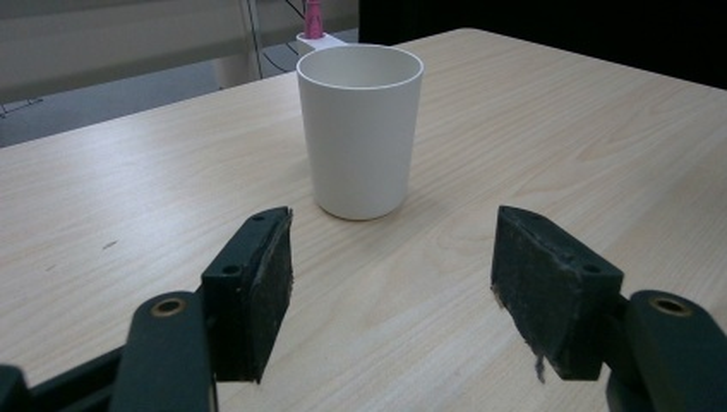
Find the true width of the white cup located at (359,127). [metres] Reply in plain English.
About 0.067 metres across.

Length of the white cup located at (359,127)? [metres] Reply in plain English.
That's around 0.115 metres.

